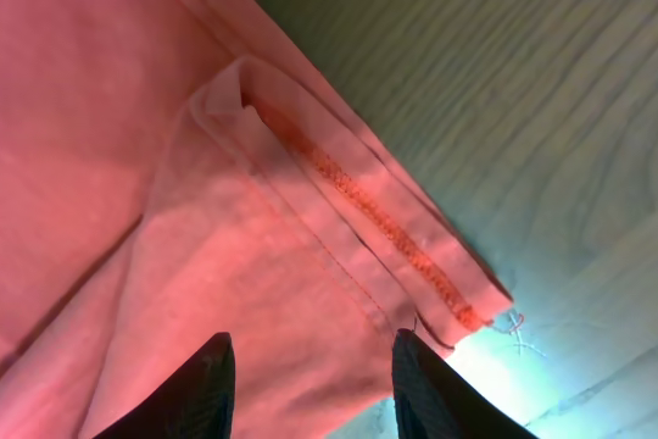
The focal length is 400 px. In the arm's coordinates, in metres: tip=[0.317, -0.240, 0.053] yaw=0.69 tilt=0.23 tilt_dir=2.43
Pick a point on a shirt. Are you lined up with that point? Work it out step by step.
Shirt: at (290, 207)
Where the gripper would land: (317, 271)
Gap right in the picture ≈ -0.011 m
Gap up in the picture ≈ 0.026 m
Picture right, in the arm's axes = (cos(yaw), sin(yaw)) = (cos(0.69), sin(0.69)) = (0.771, 0.637)
Picture up, in the arm's axes = (-sin(yaw), cos(yaw)) = (-0.637, 0.771)
Move = gap right * picture right + gap up * picture up = -0.011 * (0.771, 0.637) + 0.026 * (-0.637, 0.771) = (-0.025, 0.013) m
New position = tip + move = (0.317, -0.240) + (-0.025, 0.013) = (0.292, -0.227) m
Distance to move = sqrt((-0.025)^2 + 0.013^2) = 0.028 m
Lined up (within 0.02 m)? 0.028 >= 0.02, so no
